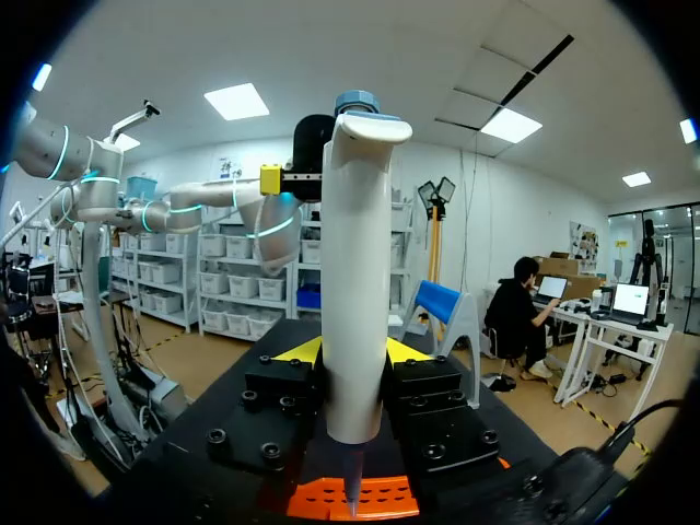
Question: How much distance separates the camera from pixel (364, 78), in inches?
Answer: Approximately 63.9in.

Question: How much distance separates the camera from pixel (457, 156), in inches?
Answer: Approximately 109.0in.

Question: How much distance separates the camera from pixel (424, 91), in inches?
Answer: Approximately 67.3in.

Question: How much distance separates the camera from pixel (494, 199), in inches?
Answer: Approximately 109.5in.

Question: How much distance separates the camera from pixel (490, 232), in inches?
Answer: Approximately 109.2in.

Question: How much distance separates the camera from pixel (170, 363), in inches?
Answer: Approximately 56.3in.

